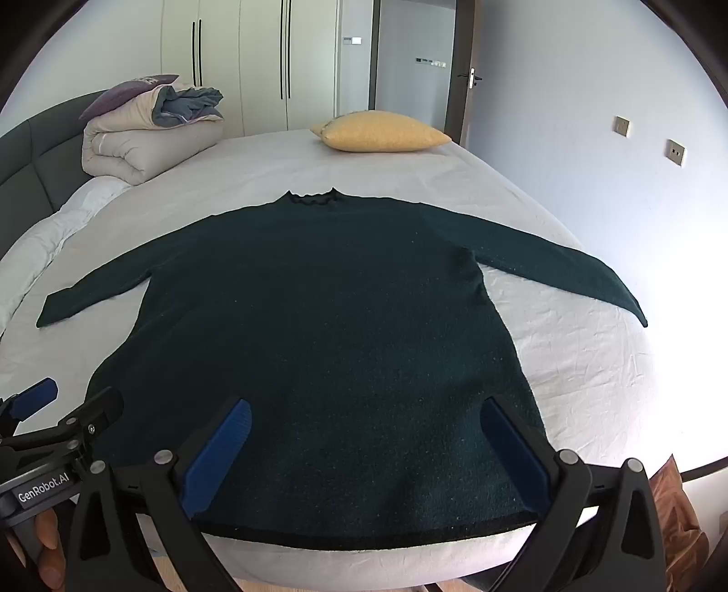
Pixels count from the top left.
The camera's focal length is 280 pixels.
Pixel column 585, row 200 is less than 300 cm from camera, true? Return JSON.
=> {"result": true}
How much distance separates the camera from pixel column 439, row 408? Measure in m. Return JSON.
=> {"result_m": 0.200}
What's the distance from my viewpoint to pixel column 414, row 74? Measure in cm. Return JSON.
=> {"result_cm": 288.6}
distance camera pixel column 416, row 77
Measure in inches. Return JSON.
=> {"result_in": 115.0}
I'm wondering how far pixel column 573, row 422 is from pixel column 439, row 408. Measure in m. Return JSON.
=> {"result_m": 0.130}
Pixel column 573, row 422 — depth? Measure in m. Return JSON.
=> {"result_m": 0.181}
